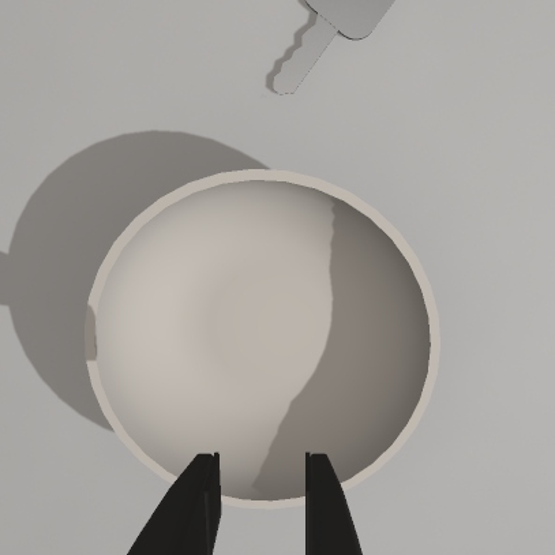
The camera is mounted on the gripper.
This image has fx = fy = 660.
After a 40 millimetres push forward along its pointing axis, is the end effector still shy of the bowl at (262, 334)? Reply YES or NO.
YES.

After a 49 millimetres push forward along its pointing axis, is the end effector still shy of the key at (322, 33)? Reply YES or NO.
YES.

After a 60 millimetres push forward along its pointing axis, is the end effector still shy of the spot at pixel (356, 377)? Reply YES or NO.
YES.

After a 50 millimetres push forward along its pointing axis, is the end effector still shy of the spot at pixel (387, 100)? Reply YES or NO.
YES.

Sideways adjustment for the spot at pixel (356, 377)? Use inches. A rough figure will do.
Right: 1 inch.

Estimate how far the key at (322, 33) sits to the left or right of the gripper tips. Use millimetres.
Right: 15 millimetres.

